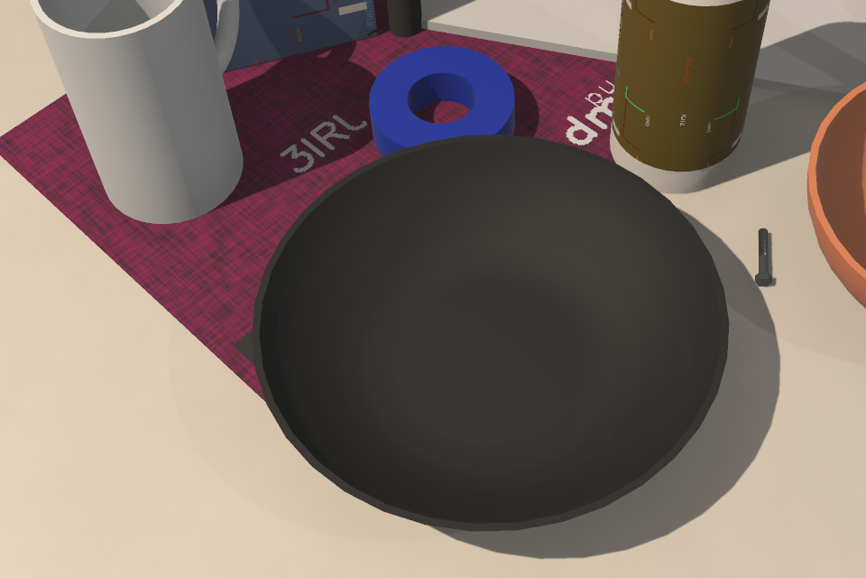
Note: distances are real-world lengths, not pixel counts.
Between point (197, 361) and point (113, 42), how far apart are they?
0.445ft

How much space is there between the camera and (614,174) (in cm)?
54.7

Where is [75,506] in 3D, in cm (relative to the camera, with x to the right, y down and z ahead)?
(-14.0, 8.5, 51.3)

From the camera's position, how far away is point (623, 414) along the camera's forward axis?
1.682ft

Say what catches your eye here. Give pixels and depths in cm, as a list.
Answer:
- bolt (763, 273): 55.3 cm

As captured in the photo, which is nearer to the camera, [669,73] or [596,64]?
[669,73]

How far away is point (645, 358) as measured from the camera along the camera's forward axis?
1.723 ft

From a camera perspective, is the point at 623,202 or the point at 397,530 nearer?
the point at 397,530

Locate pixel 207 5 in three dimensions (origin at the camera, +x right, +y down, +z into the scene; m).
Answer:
(-0.105, -0.132, 0.610)

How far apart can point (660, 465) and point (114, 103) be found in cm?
25.9

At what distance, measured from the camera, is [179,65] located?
52.5cm

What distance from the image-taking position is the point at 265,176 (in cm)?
60.5

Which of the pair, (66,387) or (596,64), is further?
(596,64)

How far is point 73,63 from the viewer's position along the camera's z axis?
51.5cm

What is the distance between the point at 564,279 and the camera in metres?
0.56

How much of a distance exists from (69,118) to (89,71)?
125 millimetres

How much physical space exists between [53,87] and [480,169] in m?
0.23

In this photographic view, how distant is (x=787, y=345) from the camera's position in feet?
1.77
